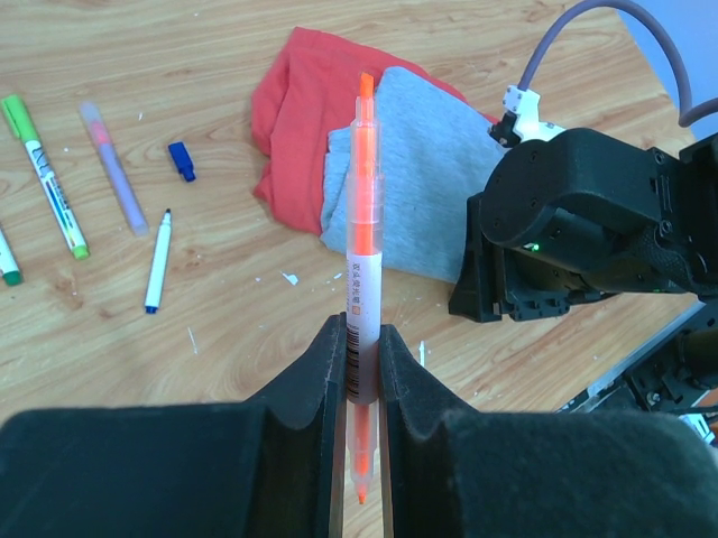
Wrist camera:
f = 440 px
**How far is point (144, 305) from me, looking through this camera?**
About 33.5 cm

**How long would a straight line from point (9, 194) to point (83, 467) be?**
About 39.2 cm

**Guess how far point (9, 194) is from the lens.**
About 32.6 cm

**what is distance of point (83, 467) to the camera**
About 3.2 cm

**the depth at point (473, 91)?**
About 50.7 cm

**Could you figure out which of point (35, 247) and point (325, 114) is farther away?**
Point (325, 114)

